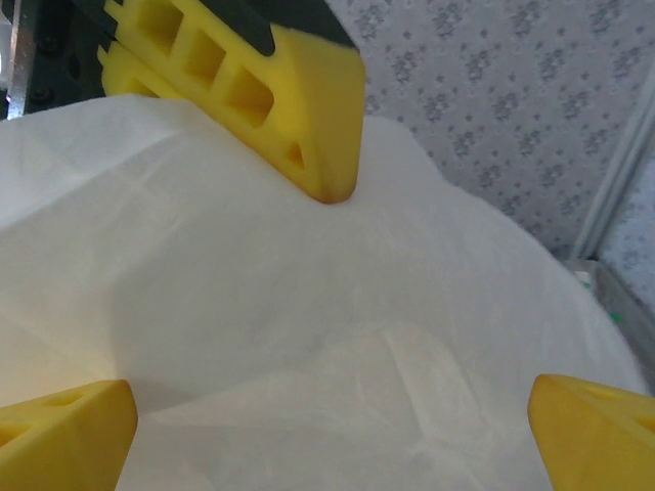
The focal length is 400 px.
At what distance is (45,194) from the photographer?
7.1 centimetres

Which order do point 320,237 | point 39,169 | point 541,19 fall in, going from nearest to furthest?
1. point 39,169
2. point 320,237
3. point 541,19

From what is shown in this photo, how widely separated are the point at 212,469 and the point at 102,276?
5.1cm

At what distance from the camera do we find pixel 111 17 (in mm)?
87

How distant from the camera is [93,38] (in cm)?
9.5

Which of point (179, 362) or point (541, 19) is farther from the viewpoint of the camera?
point (541, 19)

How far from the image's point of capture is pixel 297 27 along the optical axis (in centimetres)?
8.5

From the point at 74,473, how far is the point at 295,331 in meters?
0.048

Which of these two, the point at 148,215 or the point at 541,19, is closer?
the point at 148,215

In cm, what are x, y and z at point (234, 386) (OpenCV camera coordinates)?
(-2.1, 3.1, 8.7)

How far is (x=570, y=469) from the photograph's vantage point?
8.0cm

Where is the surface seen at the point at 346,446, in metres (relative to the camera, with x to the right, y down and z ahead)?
(0.004, 0.047, 0.093)

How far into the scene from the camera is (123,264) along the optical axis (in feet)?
0.247

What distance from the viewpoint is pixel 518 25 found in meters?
0.591

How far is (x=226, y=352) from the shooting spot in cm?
8.4

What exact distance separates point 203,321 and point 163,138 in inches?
1.54

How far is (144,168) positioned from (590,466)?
10.2 centimetres
